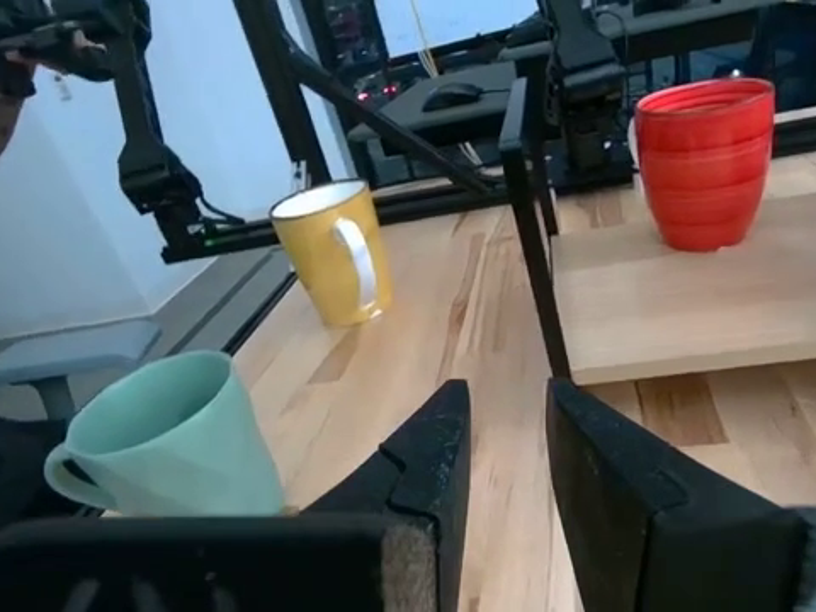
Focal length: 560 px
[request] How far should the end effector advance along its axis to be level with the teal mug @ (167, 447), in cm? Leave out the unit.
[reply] 13
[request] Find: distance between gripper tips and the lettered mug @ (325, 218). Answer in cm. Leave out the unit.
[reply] 39
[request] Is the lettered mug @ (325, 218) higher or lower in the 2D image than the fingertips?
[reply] higher
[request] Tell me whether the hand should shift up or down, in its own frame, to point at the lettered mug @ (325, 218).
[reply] down
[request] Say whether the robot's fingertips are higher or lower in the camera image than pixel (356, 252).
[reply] lower
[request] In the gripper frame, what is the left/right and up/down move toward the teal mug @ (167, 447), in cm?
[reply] 15 to the left, 10 down
